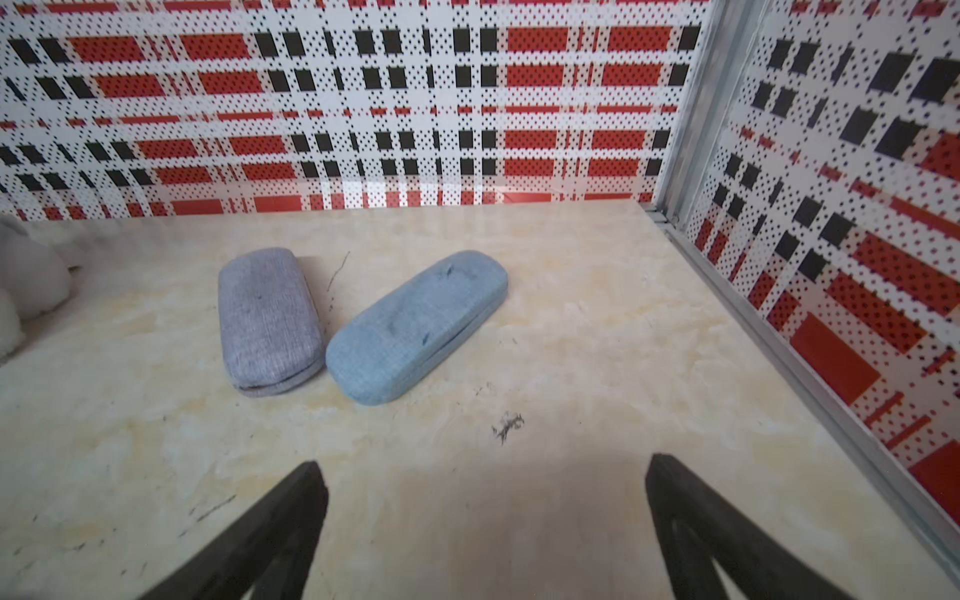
my fingertips and the blue case at (416, 327), less than 6 cm apart?
Answer: Nope
my fingertips and the purple-grey case at (267, 322), less than 40 cm apart?
Answer: Yep
